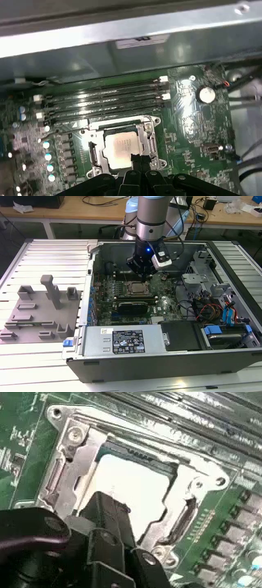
The estimated distance from the cpu near <132, 485> to the point at <160, 471> is 1.6 cm.
Measured from the camera, the point at <160, 471> is 19.8 cm away.
The straight-line distance between the point at <21, 572> and the point at <82, 410> is 10.4 cm.
The direct distance between the point at <66, 567> and the point at <153, 493> works out to 10.0 cm.
Looking at the point at <218, 514> and the point at <82, 410>, the camera sits closer to the point at <82, 410>.
Between the point at <21, 572> and the point at <194, 545>, the object deeper in the scene is the point at <194, 545>.
